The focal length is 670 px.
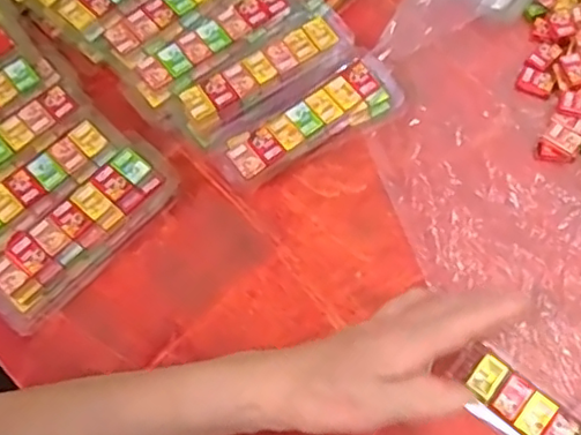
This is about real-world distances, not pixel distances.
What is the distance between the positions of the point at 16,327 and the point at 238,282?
5.65 inches

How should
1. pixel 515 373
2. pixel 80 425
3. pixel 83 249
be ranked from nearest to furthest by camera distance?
1. pixel 80 425
2. pixel 515 373
3. pixel 83 249

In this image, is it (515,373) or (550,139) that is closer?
(515,373)

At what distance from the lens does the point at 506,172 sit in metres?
0.465

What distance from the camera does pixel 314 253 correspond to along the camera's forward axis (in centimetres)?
46.1

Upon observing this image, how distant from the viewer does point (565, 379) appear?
40.6 centimetres

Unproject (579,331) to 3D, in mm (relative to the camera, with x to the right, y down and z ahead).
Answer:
(189, 75, 417)

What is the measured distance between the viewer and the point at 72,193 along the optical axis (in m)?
0.465

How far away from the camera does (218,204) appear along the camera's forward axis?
1.602 feet

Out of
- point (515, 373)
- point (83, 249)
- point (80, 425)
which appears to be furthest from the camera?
point (83, 249)

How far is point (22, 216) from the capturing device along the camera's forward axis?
0.467m

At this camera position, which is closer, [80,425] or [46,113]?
[80,425]

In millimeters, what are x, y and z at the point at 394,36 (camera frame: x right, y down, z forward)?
(78, -134, 496)

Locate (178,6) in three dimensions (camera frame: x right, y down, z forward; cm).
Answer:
(-8.3, -15.9, 52.4)

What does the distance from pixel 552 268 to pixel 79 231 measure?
31.4 centimetres

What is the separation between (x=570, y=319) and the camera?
1.383 feet

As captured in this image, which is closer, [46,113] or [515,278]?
[515,278]

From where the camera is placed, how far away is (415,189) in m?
0.466

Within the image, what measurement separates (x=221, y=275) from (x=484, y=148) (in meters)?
0.208

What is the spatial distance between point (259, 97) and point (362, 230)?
0.123m

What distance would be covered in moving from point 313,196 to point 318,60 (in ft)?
0.333

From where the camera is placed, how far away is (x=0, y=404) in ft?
1.212
